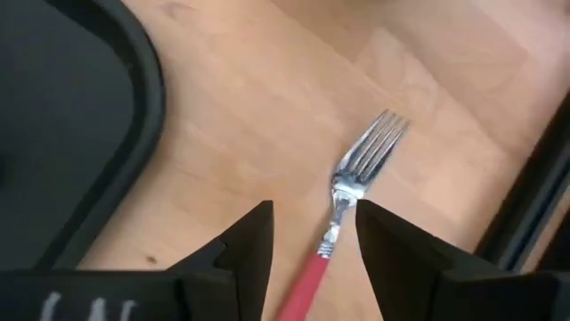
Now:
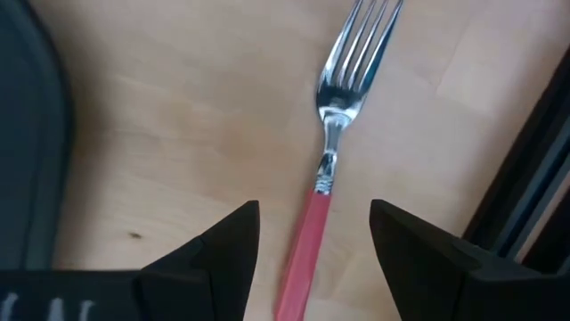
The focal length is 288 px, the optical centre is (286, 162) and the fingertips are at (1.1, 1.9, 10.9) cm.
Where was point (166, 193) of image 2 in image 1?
[192, 225]
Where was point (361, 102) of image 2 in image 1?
[365, 188]
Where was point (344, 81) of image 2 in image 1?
[355, 171]
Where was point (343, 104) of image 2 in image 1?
[351, 187]
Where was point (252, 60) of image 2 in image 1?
[291, 140]
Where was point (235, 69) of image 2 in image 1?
[278, 143]
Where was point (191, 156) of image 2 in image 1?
[224, 201]
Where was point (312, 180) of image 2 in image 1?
[316, 243]
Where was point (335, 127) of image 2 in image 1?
[342, 202]
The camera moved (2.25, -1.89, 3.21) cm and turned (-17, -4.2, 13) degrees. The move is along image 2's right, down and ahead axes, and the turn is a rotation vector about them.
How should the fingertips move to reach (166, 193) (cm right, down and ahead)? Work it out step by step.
In image 1: (192, 225)
Lens distortion: small
Corrected for the turn = (192, 225) rotated by (17, 4.2, -13) degrees = (223, 155)
Shift in x = 223 - 166 = 57 px
Pixels from centre = 223 - 286 = -63 px
Depth = (focal length * move right - pixels from centre * move ahead) / shift = (288 * 2.25 - (-63) * 3.21) / 57 = (648 - (-202.23)) / 57 = 850.23 / 57 = 14.9 cm
Right of the camera = (x - centre x) * depth / focal length = (166 - 286) * 14.9 / 288 = -6.2 cm
Down from the camera = (y - centre y) * depth / focal length = (193 - 162) * 14.9 / 288 = 1.6 cm
Offset = (right, down, depth) - fingertips = (-6.2, 1.6, 14.9) - (1.1, 1.9, 10.9) = (-7.3, -0.3, 4.0) cm
Between the fingers? no
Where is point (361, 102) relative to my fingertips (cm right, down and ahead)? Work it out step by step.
In image 1: (365, 188)
Lens distortion: small
Corrected for the turn = (365, 188) rotated by (17, 4.2, -13) degrees = (385, 80)
Shift in x = 385 - 361 = 24 px
Pixels from centre = 385 - 286 = 99 px
Depth = (focal length * move right - pixels from centre * move ahead) / shift = (288 * 2.25 - 99 * 3.21) / 24 = (648 - 317.79) / 24 = 330.21 / 24 = 13.8 cm
Right of the camera = (x - centre x) * depth / focal length = (361 - 286) * 13.8 / 288 = 3.6 cm
Down from the camera = (y - centre y) * depth / focal length = (102 - 162) * 13.8 / 288 = -2.9 cm
Offset = (right, down, depth) - fingertips = (3.6, -2.9, 13.8) - (1.1, 1.9, 10.9) = (2.5, -4.8, 2.9) cm
Between the fingers? no
